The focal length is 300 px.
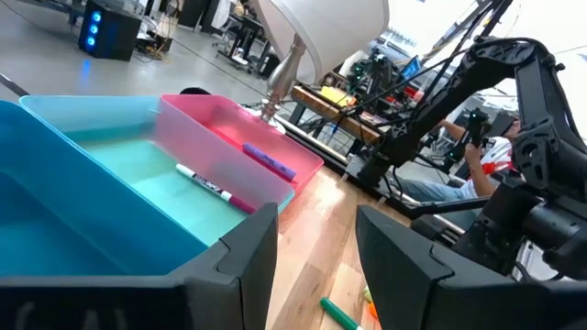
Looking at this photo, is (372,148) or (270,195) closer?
(270,195)

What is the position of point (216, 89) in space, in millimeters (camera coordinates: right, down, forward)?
(-1041, -1043, 3953)

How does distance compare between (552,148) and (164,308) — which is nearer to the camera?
(164,308)

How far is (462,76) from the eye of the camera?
21.83 inches

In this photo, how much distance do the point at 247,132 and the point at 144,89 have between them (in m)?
2.712

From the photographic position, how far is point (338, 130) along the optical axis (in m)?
2.001

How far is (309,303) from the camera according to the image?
0.326 meters

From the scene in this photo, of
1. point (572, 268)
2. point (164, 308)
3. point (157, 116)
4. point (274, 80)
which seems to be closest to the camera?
point (164, 308)

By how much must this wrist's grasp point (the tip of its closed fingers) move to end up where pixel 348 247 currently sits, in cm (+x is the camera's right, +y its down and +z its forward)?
(7.4, 10.7, 36.1)

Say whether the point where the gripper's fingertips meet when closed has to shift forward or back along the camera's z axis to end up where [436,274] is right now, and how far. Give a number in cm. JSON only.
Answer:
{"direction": "back", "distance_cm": 4.9}

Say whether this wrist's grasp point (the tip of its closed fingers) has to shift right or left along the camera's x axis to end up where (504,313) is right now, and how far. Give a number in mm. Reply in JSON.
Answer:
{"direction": "right", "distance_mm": 21}

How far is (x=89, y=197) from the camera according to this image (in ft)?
0.827

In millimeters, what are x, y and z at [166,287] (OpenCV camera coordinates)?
(-15, 14, 34)

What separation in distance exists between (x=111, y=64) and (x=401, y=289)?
366.0 cm

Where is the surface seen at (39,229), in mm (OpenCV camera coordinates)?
(-214, 52, 247)

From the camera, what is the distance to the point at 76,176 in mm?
252

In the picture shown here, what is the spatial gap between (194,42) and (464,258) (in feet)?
20.461

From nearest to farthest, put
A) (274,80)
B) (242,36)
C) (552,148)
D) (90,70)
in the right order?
1. (552,148)
2. (274,80)
3. (90,70)
4. (242,36)

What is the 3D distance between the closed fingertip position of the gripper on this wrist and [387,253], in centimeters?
3.3

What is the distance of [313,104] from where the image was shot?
6.173ft

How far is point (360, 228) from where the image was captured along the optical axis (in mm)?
101

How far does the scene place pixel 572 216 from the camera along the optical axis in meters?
0.318

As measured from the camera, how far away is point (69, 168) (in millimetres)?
253

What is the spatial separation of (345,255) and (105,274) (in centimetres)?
31.2

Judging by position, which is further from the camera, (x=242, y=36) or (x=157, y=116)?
(x=242, y=36)

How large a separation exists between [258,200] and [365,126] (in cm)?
156.6

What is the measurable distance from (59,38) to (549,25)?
515.6 centimetres
